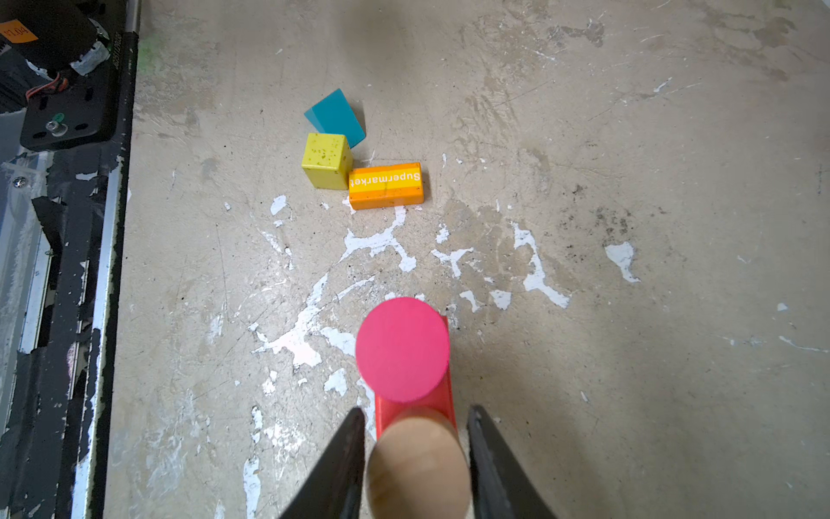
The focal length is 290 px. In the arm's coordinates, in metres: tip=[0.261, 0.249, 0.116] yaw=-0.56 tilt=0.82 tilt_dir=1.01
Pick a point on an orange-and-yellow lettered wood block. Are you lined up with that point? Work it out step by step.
Orange-and-yellow lettered wood block: pixel (384, 186)
Where the gripper would land if lowered vertically: (411, 424)
Gap right in the picture ≈ -0.020 m
Gap up in the picture ≈ 0.143 m
Picture right, in the arm's axes = (cos(yaw), sin(yaw)) = (cos(-0.56), sin(-0.56)) = (0.847, -0.531)
Picture up, in the arm's axes = (-sin(yaw), cos(yaw)) = (0.531, 0.847)
Move = gap right · picture right + gap up · picture up = -0.020 · (0.847, -0.531) + 0.143 · (0.531, 0.847) = (0.059, 0.132) m
New position = tip + move = (0.261, 0.249) + (0.059, 0.132) = (0.320, 0.381) m
Distance to move = √(0.059² + 0.132²) = 0.145 m
Lined up (within 0.02 m)? 0.145 ≥ 0.02, so no
